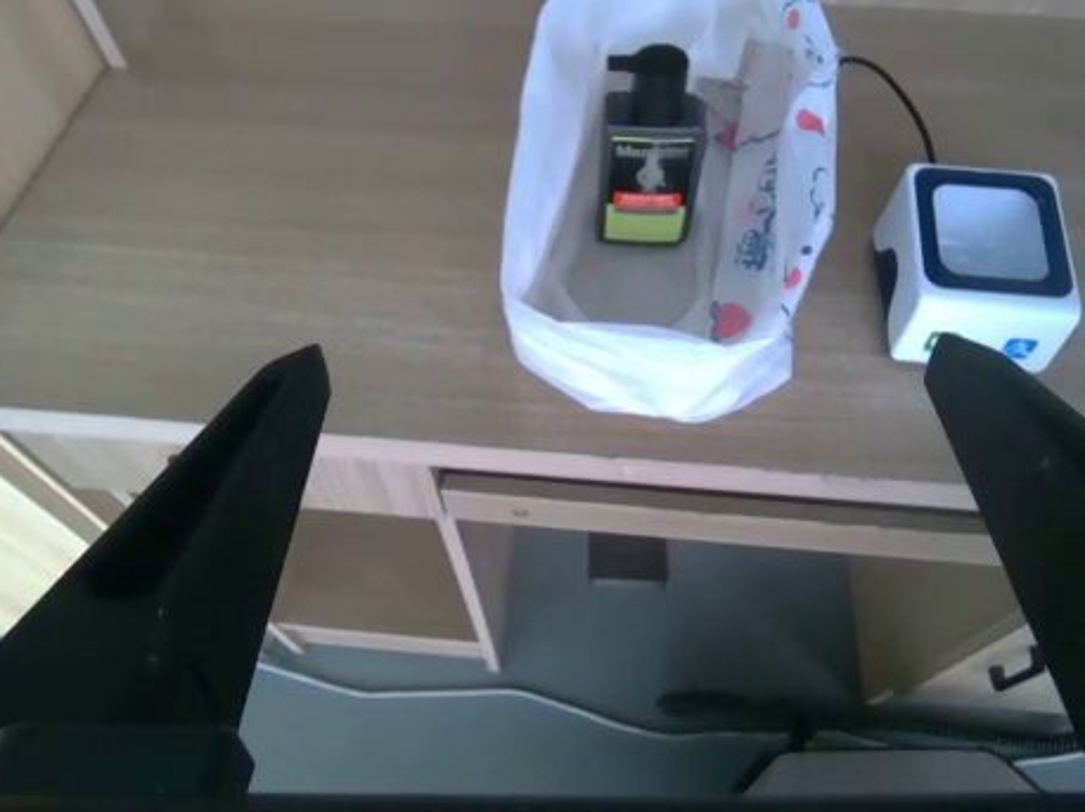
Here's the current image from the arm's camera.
width of the dark bottle at pixel x=655, y=114 in scene (cm) ... 5.7
